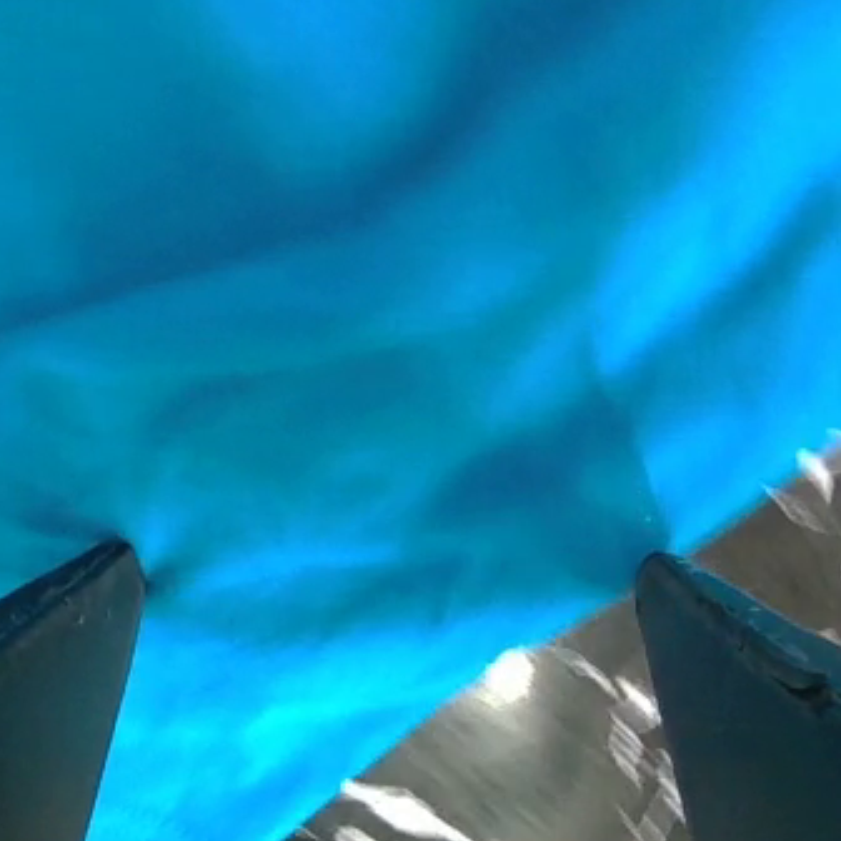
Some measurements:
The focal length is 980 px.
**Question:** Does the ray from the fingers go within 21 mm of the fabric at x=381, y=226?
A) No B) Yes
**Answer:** A

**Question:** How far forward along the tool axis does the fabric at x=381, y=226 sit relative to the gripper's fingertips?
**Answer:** 1.8 cm

